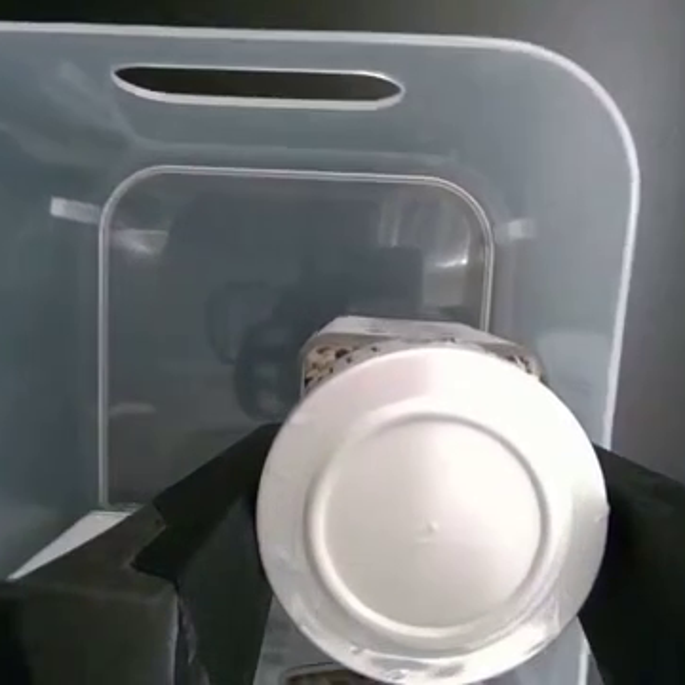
Distance, please: fingertips to the white-lidded jar at pixel [434, 505]. (Unit: cm) Tell me briefly.
Roughly 2.3 cm.

